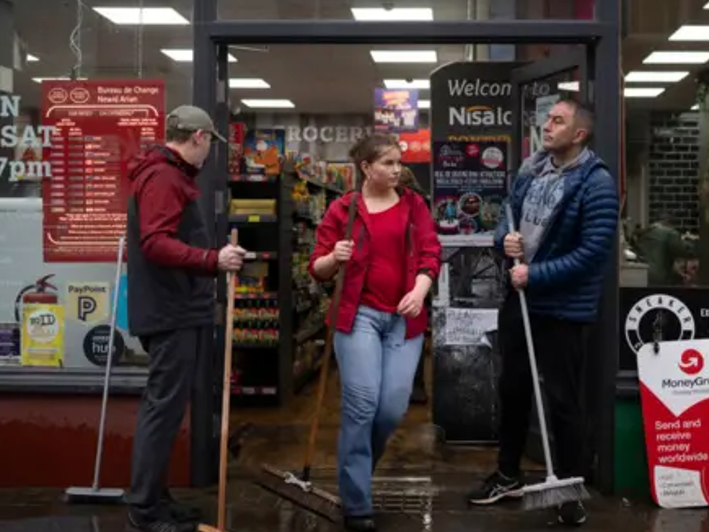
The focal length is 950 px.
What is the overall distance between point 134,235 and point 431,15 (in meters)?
2.11

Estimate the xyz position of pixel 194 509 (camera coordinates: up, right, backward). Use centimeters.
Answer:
(-123, -80, -488)

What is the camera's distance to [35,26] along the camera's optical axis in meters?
5.86

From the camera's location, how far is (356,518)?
15.2ft

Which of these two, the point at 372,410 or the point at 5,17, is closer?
the point at 372,410

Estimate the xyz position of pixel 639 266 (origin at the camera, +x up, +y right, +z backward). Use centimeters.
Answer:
(-1, 165, -544)

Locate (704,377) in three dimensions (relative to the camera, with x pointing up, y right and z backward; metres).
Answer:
(-0.59, 1.86, -4.97)

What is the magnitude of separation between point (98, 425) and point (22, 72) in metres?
2.15

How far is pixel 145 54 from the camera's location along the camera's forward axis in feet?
18.6

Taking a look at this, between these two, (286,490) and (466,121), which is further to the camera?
(466,121)

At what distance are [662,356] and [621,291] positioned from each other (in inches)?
19.8

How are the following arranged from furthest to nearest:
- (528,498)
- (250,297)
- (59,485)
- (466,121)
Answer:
(250,297), (466,121), (59,485), (528,498)

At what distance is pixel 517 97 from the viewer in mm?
6253

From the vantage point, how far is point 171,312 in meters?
4.58

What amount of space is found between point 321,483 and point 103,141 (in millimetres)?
2345

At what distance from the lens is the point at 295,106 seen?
18.3m

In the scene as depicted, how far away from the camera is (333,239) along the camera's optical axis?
4653mm

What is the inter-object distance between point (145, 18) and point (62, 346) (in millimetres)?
2000

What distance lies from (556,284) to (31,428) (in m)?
3.03

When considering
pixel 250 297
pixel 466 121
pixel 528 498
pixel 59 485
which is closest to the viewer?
pixel 528 498

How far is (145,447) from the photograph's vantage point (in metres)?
4.57

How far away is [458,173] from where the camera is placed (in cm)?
644
